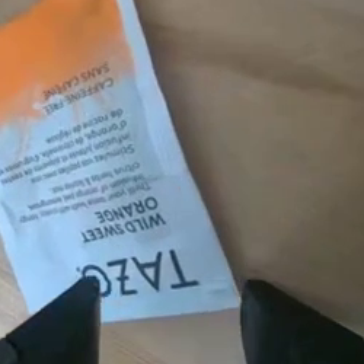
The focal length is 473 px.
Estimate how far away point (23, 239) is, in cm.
12.0
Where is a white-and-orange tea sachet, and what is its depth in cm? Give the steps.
Pixel: (83, 172)
Opposite edges: (28, 10), (138, 318)
Apparent span = √((138 - 28)² + (318 - 10)²) = 327 px
Real span ≈ 7.2 cm
Distance from the camera = focal length × real span / apparent span = 473 × 7.2 / 327 = 10.4 cm
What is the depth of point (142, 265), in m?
0.104
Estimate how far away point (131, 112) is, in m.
0.094
